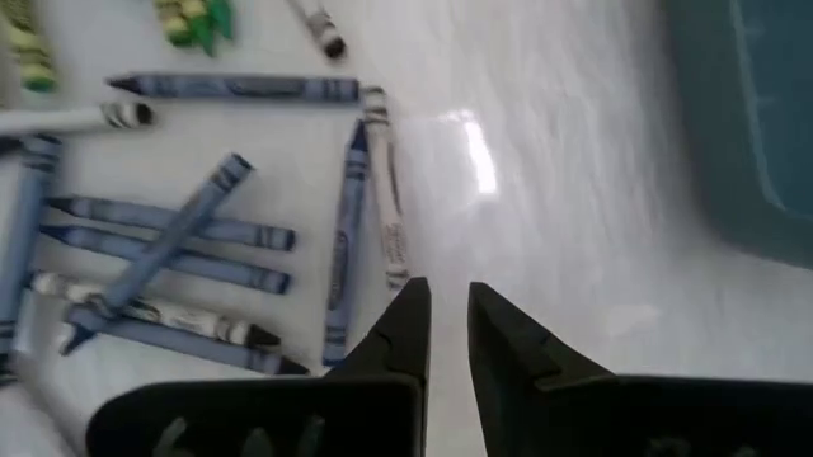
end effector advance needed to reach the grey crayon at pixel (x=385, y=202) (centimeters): 5
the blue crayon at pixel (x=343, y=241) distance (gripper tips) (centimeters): 5
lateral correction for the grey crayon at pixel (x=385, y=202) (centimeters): left 2
